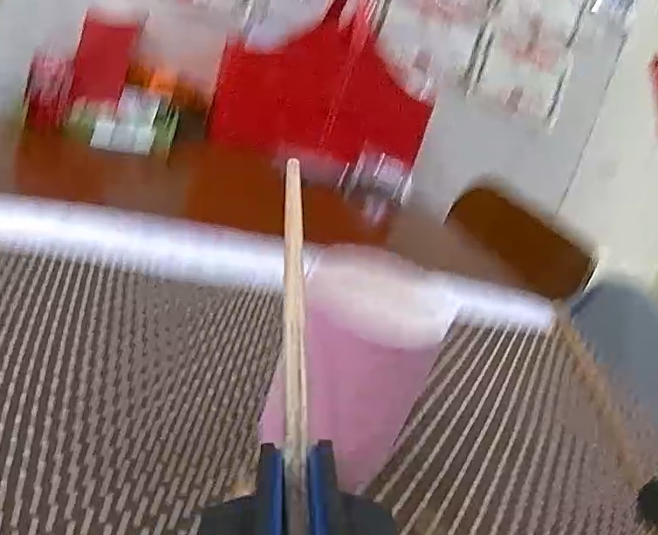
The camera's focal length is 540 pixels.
Point x=59, y=353 and the wooden chopstick near x=295, y=300: distance in centimeters?
=> 23.3 cm
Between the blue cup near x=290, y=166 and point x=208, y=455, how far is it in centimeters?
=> not visible
Let me know the depth of the pink cup near x=365, y=370. In centimeters, please.
=> 25.2 cm
